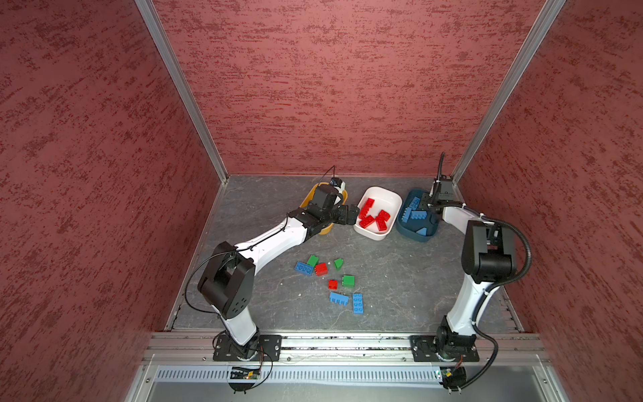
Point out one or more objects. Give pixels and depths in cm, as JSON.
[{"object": "green lego pile", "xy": [312, 260], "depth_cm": 92.2}, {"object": "red lego", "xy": [366, 222], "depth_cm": 104.4}, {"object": "red lego upright top", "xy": [383, 216], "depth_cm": 106.0}, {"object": "blue lego", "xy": [407, 211], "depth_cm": 105.6}, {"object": "green lego square", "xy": [348, 281], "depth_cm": 87.7}, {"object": "blue lego under pile", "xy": [306, 270], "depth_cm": 91.0}]
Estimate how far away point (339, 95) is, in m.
0.93
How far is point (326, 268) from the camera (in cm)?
93.2
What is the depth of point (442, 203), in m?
0.76
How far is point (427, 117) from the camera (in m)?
1.01
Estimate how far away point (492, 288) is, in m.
0.55
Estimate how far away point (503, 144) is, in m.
0.95
